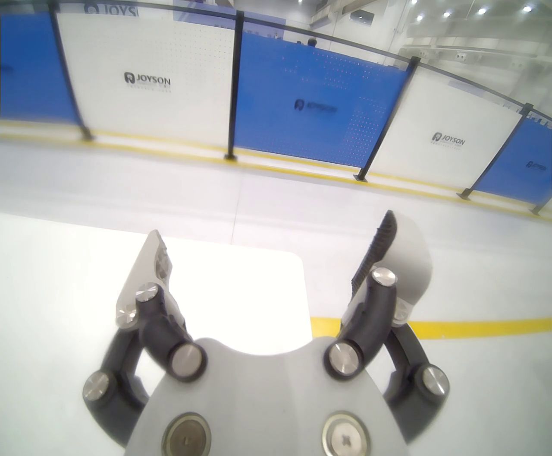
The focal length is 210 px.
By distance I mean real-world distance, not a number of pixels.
The distance from pixel (114, 156) to pixel (68, 394) is 203cm.
Pixel (324, 52) sits 157cm from the camera.
Pixel (72, 155) and pixel (465, 10) sit about 376cm from each other.
The estimated depth of pixel (114, 156) from the camera is 175cm.
As the crow flies, pixel (307, 144) to pixel (324, 52) is 75cm.
Out of pixel (72, 155) and pixel (132, 138), the one further from the camera is pixel (132, 138).
The extra depth of pixel (307, 144) over pixel (68, 394) is 182cm.
